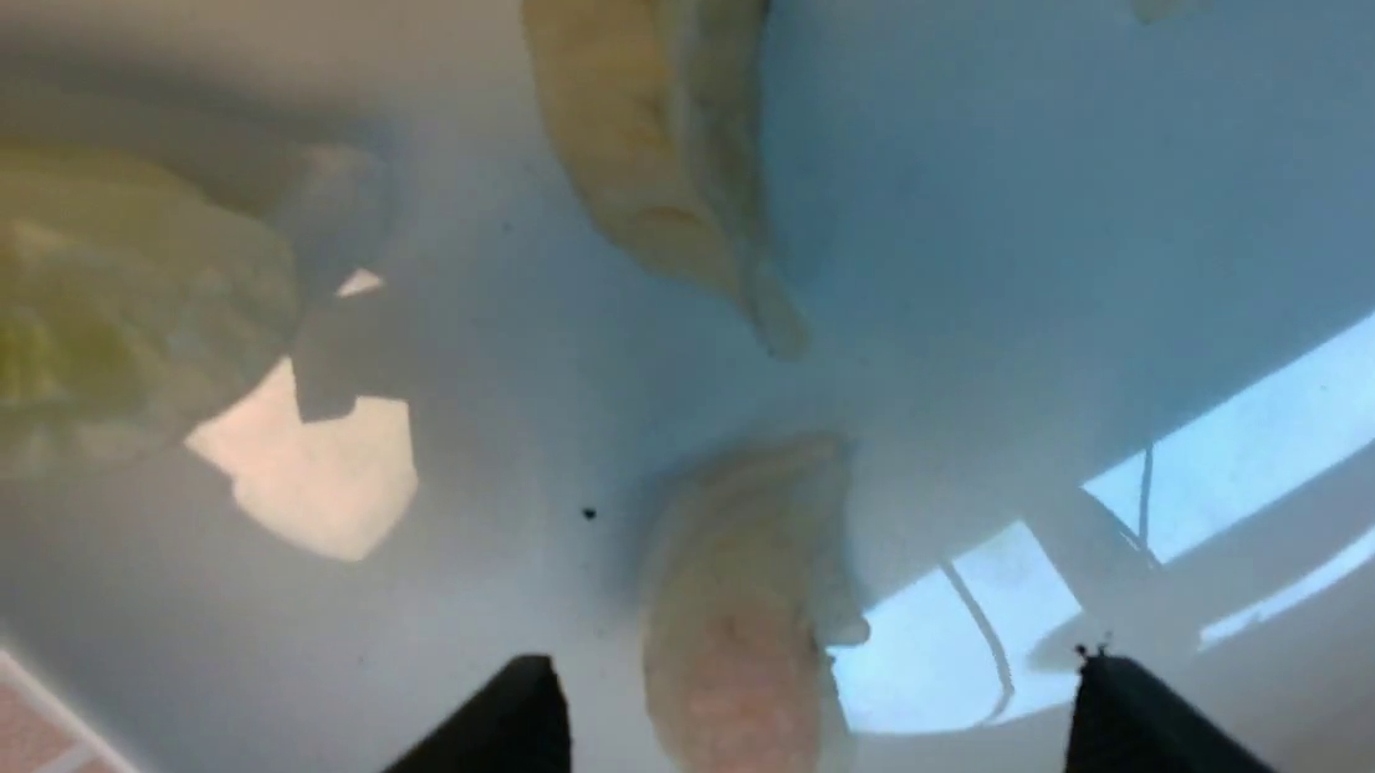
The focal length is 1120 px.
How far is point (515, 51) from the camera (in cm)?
11.1
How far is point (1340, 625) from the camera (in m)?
0.162
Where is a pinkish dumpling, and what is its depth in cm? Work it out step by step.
Location: (740, 634)
Endpoints: (641, 642), (861, 621)
Apparent size = sqrt((861 - 641)**2 + (642 - 621)**2) = 221 px
True size ~ 2.9 cm
Distance = focal length * true size / apparent size = 1120 * 2.9 / 221 = 14.7 cm
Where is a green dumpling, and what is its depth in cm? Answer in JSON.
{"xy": [112, 311], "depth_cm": 9.9}
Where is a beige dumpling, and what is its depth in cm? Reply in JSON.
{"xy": [660, 149], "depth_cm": 10.1}
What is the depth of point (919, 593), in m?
0.148
